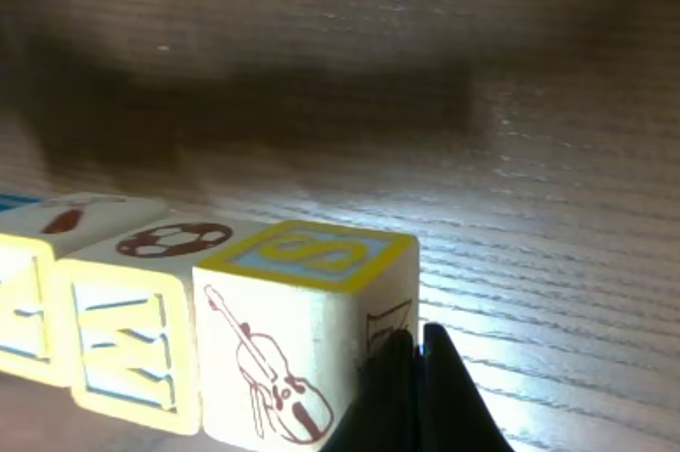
Depth estimate for the soccer-ball block at (130, 274), please. Answer in a sentence. Answer: The range from the camera to the soccer-ball block at (130, 274) is 0.10 m.
What is the two-direction offset between the gripper axis and the soccer-ball block at (130, 274)? Answer in a sentence. Answer: Centering the claw on the soccer-ball block at (130, 274) means moving it 0.05 m left and 0.01 m up.
